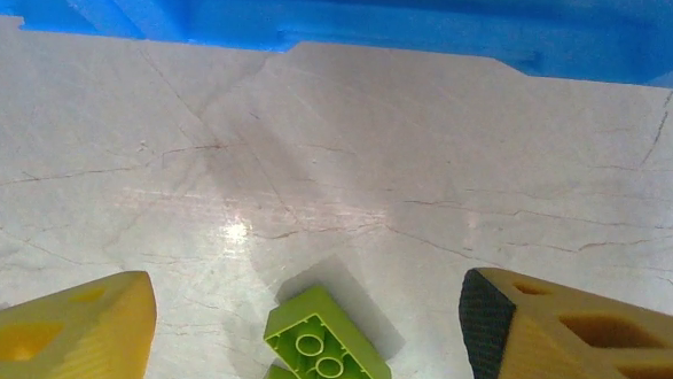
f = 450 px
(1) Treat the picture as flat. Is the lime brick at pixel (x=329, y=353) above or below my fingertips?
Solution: below
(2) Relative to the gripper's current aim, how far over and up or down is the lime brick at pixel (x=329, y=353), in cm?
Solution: 1.2 cm right / 11.8 cm down
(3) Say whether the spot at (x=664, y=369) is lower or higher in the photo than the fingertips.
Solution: lower
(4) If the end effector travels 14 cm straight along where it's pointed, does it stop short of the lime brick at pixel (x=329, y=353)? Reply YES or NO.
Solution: NO
